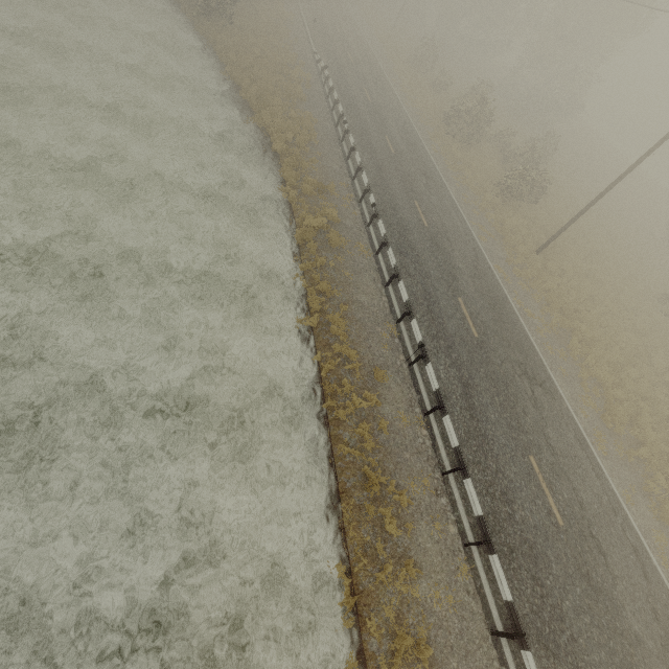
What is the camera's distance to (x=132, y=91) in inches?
714

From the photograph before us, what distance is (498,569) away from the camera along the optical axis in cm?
908

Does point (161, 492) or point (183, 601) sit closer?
point (183, 601)

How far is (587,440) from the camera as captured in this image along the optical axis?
1380 cm

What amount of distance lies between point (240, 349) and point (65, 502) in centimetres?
601

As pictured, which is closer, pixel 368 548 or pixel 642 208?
pixel 368 548

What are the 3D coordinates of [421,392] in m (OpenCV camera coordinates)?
(3.24, 2.15, 12.41)

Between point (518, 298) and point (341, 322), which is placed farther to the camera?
point (518, 298)

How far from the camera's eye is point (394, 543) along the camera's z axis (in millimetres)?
9367

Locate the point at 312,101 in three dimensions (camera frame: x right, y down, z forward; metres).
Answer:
(-1.59, -16.42, 23.61)

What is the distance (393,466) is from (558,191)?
31.3 m

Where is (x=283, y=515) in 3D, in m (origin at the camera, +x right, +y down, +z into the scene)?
(-1.41, 5.06, 9.34)

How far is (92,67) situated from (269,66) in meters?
11.5

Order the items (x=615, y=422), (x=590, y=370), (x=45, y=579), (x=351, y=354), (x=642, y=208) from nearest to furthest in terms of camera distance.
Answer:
(x=45, y=579) < (x=351, y=354) < (x=615, y=422) < (x=590, y=370) < (x=642, y=208)

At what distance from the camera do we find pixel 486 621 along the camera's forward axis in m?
8.99

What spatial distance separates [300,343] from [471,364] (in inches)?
282

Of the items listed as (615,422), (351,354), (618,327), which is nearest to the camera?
(351,354)

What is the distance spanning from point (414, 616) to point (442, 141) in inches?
1197

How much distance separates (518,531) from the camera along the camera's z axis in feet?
34.4

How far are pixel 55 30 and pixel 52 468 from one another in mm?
24684

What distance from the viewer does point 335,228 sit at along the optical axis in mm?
16422

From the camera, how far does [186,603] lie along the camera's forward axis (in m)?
7.73

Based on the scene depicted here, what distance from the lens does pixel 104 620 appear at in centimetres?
717
